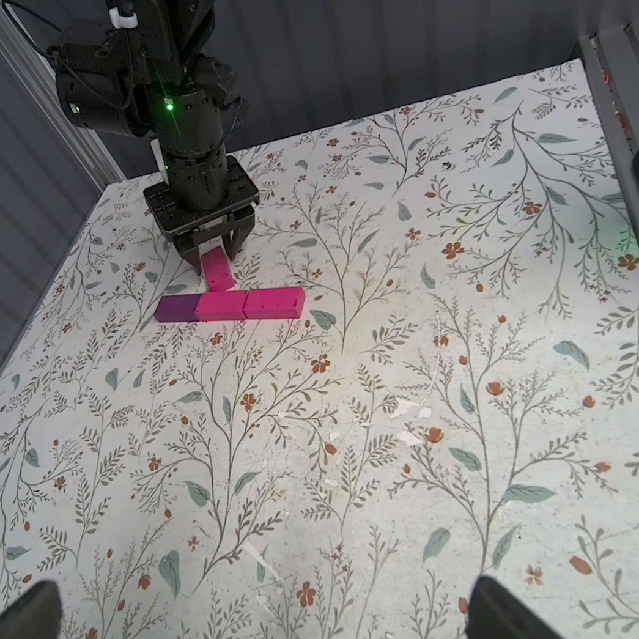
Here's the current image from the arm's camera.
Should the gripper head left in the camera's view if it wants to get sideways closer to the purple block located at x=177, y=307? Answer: yes
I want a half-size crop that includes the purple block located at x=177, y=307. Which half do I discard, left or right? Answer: right
